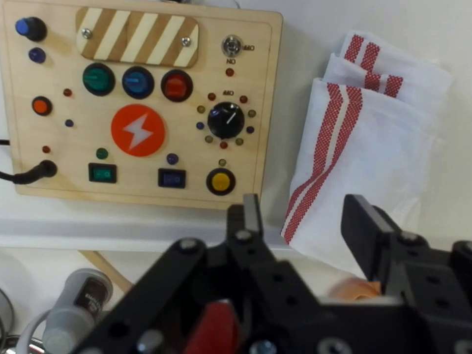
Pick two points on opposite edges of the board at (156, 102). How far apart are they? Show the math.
Physical span ≈ 19.2 cm
Edges: (3, 89), (270, 113)
Span in pixels = sqrt((270 - 3)^2 + (113 - 89)^2) = 268 px
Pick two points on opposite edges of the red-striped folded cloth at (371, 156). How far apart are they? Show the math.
Physical span ≈ 8.9 cm
Edges: (301, 139), (428, 171)
Span in pixels = sqrt((428 - 301)^2 + (171 - 139)^2) = 131 px
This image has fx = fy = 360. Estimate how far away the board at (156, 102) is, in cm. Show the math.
Distance = focal length * physical span / span in pixels = 360 * 19.2 / 268 = 25.8 cm
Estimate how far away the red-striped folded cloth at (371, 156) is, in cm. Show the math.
Distance = focal length * physical span / span in pixels = 360 * 8.9 / 131 = 24.5 cm
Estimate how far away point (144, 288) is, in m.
0.099
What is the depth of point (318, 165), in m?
0.275
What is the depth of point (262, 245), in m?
0.122
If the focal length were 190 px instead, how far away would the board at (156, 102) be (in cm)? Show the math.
Distance = focal length * physical span / span in pixels = 190 * 19.2 / 268 = 13.6 cm
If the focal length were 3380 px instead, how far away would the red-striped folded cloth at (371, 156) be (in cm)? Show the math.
Distance = focal length * physical span / span in pixels = 3380 * 8.9 / 131 = 229.6 cm
